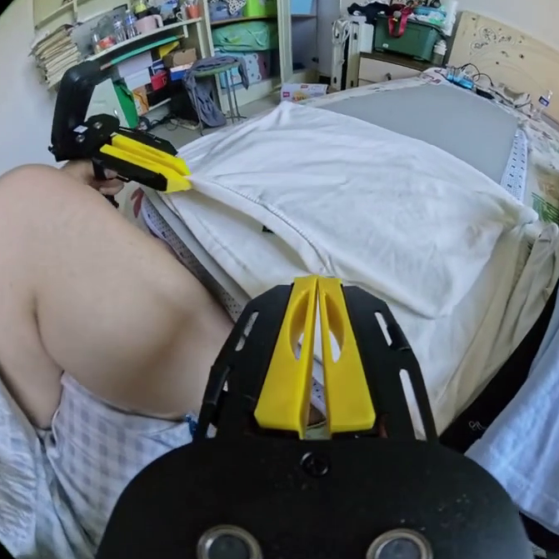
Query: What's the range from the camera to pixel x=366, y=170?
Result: 34.5 centimetres
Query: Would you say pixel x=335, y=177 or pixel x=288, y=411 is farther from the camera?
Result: pixel x=335, y=177
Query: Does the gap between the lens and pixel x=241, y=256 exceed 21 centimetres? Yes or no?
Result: yes
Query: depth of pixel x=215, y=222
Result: 31.9 centimetres
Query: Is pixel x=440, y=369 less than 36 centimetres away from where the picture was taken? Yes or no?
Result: yes
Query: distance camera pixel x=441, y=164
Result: 34.5 centimetres
